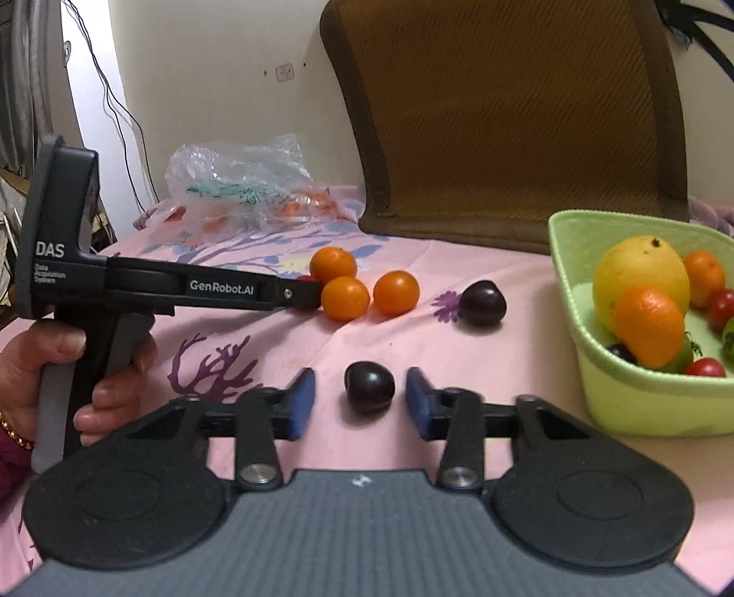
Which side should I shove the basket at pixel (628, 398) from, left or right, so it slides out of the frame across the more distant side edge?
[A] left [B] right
[B]
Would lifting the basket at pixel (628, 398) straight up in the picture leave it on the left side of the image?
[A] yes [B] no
[B]
